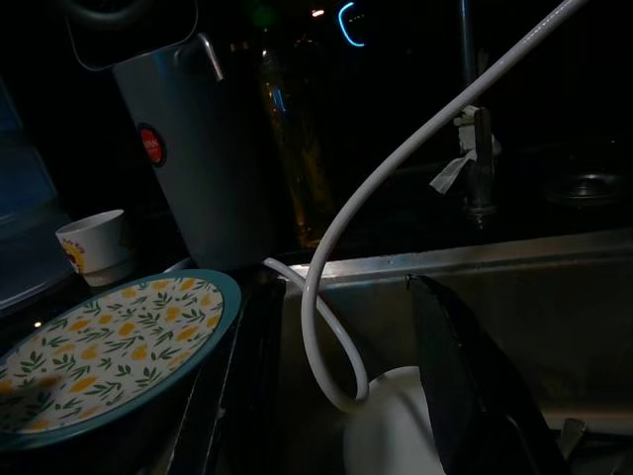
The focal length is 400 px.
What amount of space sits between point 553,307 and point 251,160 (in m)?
0.338

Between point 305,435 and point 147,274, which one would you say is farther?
point 147,274

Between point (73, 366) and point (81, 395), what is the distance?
4.7 centimetres

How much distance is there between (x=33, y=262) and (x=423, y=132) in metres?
0.513

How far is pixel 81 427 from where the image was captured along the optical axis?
23.5 centimetres

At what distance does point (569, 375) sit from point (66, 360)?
0.472 metres

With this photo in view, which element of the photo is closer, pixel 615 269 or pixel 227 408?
pixel 227 408

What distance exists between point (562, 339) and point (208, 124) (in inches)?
16.12

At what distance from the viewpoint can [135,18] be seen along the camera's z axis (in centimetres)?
36.7

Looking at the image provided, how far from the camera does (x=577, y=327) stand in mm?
375

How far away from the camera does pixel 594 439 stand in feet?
1.266

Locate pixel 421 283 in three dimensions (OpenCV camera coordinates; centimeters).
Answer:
(2.9, 1.5, 10.5)

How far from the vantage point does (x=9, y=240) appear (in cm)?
49.3

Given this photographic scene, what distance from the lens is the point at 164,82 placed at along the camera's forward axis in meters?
0.376

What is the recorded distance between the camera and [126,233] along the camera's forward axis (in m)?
0.514

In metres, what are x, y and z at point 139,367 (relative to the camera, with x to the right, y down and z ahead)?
(-0.129, 0.105, 0.292)

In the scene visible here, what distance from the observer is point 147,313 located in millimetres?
369

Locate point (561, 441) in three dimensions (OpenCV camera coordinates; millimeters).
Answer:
(245, 213, 385)

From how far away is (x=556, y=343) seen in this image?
38.7 centimetres

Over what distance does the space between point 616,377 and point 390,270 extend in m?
0.243

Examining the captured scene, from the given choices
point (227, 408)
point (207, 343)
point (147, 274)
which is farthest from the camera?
point (147, 274)

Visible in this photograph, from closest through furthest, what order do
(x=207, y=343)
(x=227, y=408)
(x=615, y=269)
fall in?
(x=227, y=408), (x=207, y=343), (x=615, y=269)

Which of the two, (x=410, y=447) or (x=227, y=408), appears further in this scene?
(x=410, y=447)
